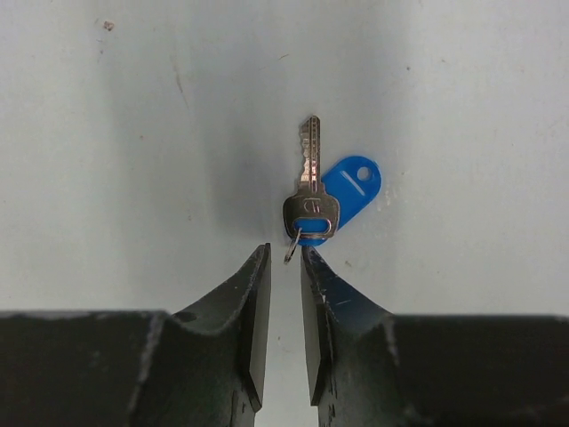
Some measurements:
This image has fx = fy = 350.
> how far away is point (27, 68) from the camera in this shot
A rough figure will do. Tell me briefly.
The camera is 15 centimetres from point (27, 68).
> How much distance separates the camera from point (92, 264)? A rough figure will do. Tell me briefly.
It's roughly 16 centimetres from the lens.
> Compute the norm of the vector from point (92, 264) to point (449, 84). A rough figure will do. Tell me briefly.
Best guess: 18 centimetres.
